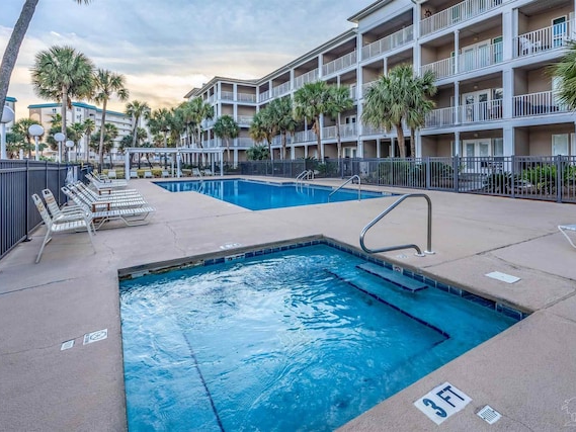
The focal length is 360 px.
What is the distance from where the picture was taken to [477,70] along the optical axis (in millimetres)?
18364

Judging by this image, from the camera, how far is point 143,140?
7206cm

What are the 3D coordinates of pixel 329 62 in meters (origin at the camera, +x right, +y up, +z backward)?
(3.60, 13.29, -30.84)

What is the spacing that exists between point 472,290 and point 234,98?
4224 centimetres

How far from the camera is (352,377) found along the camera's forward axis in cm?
304

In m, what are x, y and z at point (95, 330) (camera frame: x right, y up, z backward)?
(-1.77, -1.05, -3.34)

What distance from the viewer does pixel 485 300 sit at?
3.96 metres

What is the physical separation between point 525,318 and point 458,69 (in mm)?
19727

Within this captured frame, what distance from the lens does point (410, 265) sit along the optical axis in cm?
500

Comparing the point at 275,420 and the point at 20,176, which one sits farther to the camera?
the point at 20,176

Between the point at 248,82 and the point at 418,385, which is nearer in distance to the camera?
the point at 418,385

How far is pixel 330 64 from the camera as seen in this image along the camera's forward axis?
29687 millimetres

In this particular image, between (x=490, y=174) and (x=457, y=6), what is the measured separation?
38.3ft

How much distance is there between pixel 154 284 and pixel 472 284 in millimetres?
4205

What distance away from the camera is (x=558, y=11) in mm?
16790

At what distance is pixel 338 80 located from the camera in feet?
94.5

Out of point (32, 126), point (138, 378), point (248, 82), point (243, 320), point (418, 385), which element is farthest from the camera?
point (248, 82)

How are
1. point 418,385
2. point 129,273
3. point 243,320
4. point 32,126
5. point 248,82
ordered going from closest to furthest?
point 418,385
point 243,320
point 129,273
point 32,126
point 248,82

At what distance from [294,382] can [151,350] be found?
1469mm

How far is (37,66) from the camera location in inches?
1036

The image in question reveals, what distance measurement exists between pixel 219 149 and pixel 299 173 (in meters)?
9.08

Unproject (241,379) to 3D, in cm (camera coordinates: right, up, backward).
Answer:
(-39, -138, -301)

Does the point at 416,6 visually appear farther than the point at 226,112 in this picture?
No
